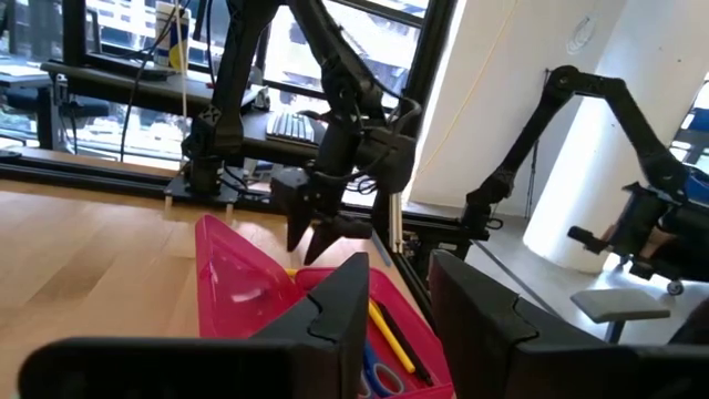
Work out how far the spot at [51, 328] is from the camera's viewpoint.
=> approximately 35.3 cm
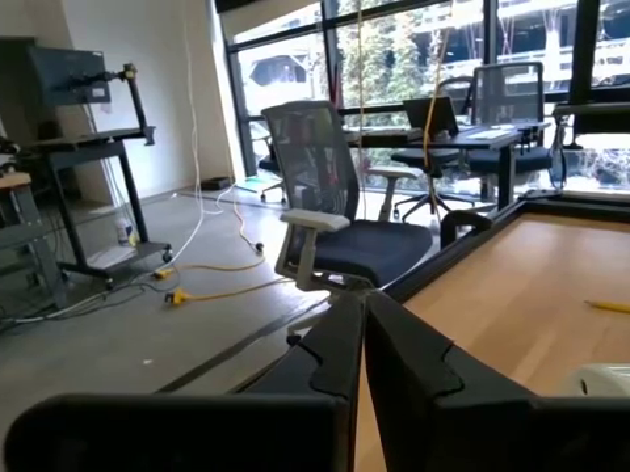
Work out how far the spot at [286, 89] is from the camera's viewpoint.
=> approximately 444.9 cm
